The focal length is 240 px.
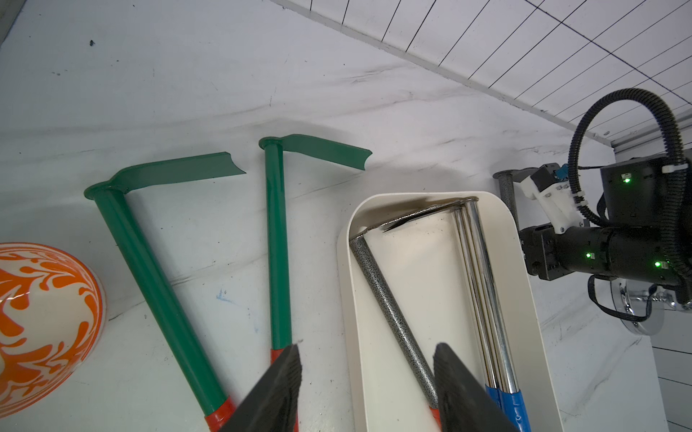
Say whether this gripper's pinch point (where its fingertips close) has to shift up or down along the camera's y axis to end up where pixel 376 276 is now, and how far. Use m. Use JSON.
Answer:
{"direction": "down", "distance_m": 0.022}

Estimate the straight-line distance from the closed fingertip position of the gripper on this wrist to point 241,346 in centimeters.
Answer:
22.8

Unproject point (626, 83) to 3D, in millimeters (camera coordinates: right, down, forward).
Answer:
(550, -257, 492)

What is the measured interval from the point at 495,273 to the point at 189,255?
16.42 inches

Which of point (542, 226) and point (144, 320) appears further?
point (542, 226)

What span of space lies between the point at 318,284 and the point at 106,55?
1.154 feet

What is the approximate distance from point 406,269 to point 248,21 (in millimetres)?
410

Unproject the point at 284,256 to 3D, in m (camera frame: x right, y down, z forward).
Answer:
(-0.083, 0.043, 0.280)

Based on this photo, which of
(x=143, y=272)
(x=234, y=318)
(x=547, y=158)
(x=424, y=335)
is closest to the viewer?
(x=143, y=272)

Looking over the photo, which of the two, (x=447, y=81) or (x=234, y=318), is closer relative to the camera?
(x=234, y=318)

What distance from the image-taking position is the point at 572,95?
0.530m

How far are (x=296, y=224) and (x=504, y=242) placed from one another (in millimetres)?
305

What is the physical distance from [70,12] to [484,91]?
65.3cm

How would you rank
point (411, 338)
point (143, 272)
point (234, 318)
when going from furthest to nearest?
1. point (411, 338)
2. point (234, 318)
3. point (143, 272)

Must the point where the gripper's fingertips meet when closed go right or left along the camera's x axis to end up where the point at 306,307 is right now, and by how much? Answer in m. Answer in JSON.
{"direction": "left", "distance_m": 0.061}

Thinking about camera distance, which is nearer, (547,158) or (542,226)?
(542,226)

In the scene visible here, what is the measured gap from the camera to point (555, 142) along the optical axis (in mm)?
556

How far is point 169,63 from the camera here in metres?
0.302

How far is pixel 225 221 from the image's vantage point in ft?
0.941

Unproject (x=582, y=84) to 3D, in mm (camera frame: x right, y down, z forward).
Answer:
(470, -260, 503)

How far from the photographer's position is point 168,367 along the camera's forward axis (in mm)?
241

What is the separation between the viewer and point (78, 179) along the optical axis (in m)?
0.247

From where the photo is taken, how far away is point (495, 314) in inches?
13.06

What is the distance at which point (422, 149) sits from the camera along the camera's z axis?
41.5 centimetres

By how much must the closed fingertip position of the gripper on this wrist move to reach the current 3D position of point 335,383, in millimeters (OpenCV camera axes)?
(-26, 137, 196)

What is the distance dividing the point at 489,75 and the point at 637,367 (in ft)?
2.115

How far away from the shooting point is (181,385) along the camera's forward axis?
241 millimetres
